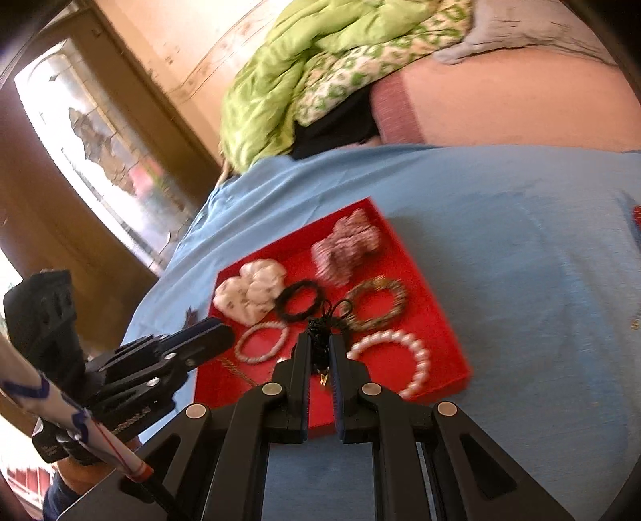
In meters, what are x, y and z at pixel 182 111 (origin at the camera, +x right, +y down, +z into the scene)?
(-0.636, -0.782, 0.843)

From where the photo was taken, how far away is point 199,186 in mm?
1010

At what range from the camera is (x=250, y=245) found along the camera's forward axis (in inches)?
16.30

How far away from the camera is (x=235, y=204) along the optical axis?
1.753 feet

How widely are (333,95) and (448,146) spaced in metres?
0.270

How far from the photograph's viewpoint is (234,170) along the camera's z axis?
76.2cm

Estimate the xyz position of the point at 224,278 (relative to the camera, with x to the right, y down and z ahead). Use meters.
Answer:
(-0.132, 0.003, 0.340)

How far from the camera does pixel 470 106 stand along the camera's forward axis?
0.302m

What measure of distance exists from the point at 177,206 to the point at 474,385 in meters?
1.156

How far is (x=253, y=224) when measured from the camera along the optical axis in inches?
18.21

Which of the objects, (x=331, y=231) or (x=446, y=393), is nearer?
(x=446, y=393)

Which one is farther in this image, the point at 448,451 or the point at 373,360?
the point at 373,360

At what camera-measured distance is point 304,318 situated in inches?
9.75

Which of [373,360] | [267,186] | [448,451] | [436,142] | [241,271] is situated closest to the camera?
[448,451]

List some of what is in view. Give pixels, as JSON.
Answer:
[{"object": "black cord", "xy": [321, 333]}]

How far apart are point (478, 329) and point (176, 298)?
48.3cm

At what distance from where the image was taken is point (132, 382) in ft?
0.340

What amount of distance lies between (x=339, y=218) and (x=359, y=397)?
0.256 m
